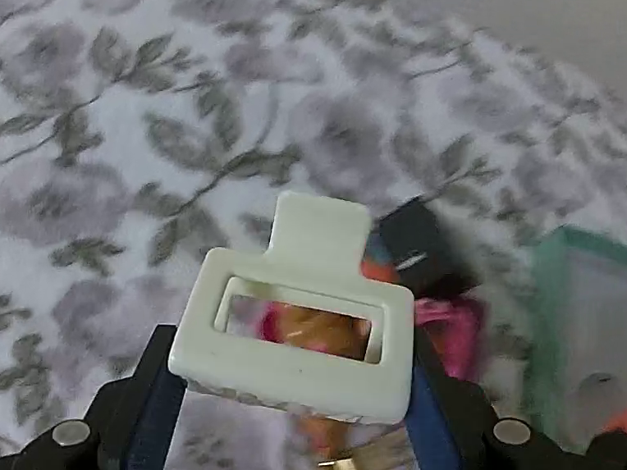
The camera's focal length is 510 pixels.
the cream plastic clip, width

5.1 cm

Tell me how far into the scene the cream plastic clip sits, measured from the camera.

12.1 cm

